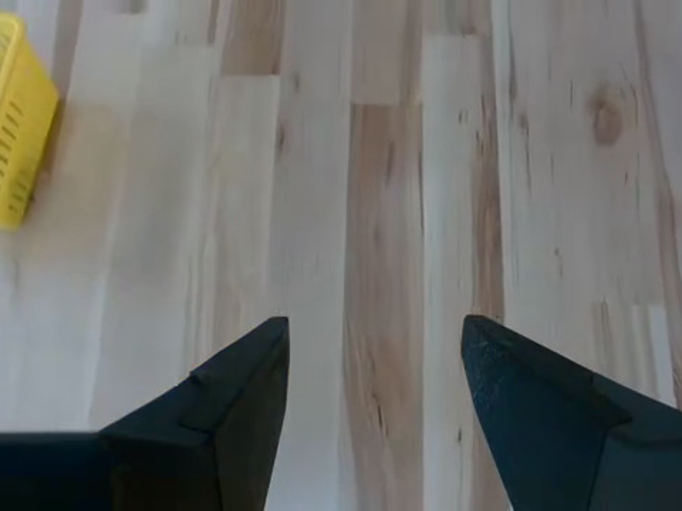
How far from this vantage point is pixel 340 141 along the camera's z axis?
28.0 cm

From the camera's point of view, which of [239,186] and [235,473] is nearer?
[235,473]

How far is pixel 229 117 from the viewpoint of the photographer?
28.5cm

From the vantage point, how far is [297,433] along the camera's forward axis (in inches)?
9.58

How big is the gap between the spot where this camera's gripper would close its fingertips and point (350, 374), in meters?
0.15

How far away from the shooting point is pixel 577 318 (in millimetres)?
253

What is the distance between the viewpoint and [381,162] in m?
0.28

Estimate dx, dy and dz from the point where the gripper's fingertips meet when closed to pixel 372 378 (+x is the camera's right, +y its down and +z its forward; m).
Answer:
(0.007, 0.047, 0.139)

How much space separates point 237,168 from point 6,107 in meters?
0.12

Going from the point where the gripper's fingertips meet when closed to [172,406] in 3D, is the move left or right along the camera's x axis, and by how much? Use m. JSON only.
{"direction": "left", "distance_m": 0.033}

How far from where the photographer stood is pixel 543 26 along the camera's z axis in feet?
0.96

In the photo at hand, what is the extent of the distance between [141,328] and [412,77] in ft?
0.73

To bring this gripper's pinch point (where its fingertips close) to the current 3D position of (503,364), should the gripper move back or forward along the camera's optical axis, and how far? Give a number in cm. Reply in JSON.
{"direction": "back", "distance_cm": 2.5}

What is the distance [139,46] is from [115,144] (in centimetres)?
7.0

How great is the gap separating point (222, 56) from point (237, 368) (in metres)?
0.27

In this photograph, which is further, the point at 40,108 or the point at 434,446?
the point at 40,108

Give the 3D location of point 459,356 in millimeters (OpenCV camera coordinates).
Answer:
(65, 55, 250)

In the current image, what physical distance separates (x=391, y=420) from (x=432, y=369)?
35 mm

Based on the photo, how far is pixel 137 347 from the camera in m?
0.26

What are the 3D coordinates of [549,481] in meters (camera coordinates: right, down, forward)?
(0.033, 0.036, 0.071)

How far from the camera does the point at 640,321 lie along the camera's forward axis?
25.1cm

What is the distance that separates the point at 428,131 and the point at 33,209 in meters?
0.24

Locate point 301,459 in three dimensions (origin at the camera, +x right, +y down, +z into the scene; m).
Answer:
(-0.021, 0.107, 0.240)

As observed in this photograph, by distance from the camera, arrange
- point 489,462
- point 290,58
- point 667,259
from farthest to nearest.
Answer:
point 290,58 → point 667,259 → point 489,462

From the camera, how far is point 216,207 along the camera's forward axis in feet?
0.89

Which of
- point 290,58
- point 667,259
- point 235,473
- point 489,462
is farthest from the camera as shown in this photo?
point 290,58
